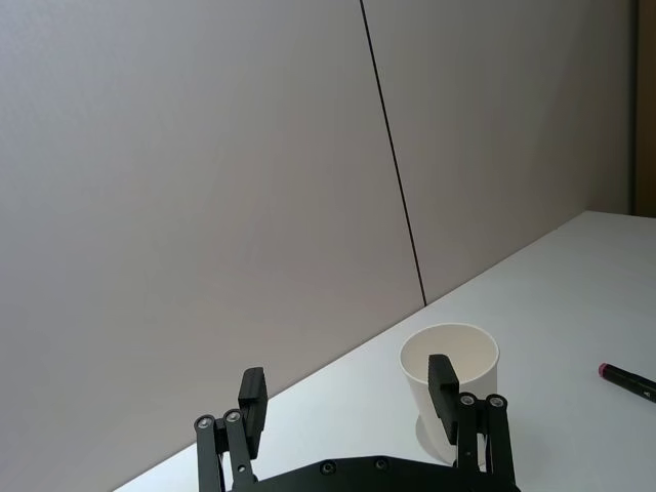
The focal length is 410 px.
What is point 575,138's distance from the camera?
694 mm

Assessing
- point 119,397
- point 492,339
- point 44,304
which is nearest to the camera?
point 492,339

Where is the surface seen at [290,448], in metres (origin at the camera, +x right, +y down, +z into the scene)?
(-0.041, 0.220, 0.425)

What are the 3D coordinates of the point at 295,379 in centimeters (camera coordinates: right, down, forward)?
(-4.4, 18.0, 52.1)

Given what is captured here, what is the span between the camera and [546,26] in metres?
0.607

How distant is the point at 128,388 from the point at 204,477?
13.41 inches

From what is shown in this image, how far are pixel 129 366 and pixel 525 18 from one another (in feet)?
2.276

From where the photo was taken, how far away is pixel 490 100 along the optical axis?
0.587 m

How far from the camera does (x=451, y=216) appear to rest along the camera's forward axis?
596mm

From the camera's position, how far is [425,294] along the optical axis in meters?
0.601

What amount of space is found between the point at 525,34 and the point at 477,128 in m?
0.160

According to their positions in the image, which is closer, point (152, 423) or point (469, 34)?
point (152, 423)

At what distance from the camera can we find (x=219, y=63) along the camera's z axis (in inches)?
15.97

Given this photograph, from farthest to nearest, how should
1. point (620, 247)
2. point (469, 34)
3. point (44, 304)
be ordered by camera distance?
point (620, 247) > point (469, 34) > point (44, 304)

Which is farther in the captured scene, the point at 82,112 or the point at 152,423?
the point at 152,423

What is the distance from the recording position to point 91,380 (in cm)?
40.8

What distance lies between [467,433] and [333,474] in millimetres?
54

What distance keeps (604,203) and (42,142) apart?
0.893 meters

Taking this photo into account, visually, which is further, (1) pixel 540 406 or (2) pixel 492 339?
(1) pixel 540 406

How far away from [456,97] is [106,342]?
524 millimetres

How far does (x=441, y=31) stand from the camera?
0.522m

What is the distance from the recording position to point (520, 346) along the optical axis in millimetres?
483

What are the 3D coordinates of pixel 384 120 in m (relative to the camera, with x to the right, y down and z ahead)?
(0.070, -0.151, 0.510)
